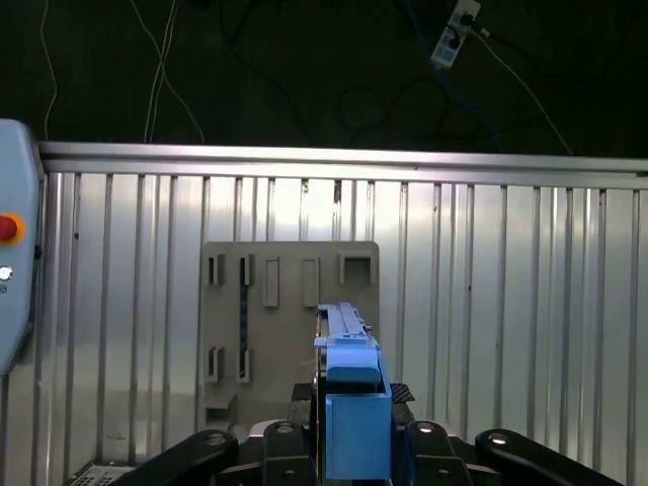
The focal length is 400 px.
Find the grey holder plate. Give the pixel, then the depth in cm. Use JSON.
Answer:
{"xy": [289, 305], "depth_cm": 47.4}

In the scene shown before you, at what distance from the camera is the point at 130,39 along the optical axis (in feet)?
4.456

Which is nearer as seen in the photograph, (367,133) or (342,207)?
(342,207)

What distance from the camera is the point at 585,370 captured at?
0.476 metres

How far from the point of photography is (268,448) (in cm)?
10.0

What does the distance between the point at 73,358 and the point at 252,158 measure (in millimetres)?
329

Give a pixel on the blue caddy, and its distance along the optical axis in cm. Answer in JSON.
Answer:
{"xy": [354, 370], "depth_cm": 12.7}

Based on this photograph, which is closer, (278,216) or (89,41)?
(278,216)

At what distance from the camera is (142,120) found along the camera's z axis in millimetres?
1351

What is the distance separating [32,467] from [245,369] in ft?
0.986

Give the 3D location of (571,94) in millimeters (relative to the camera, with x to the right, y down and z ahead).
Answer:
(830, -508, 1319)

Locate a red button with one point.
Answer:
(6, 228)

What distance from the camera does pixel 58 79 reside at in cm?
136.2

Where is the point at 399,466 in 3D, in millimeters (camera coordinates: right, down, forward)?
(23, 64, 117)

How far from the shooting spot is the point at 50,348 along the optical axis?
0.487 metres

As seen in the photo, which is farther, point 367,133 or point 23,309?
point 367,133

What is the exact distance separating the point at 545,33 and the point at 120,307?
1511 mm

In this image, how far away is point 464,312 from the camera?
0.482 metres

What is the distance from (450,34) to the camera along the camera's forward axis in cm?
131.6

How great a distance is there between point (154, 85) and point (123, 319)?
1.123 m
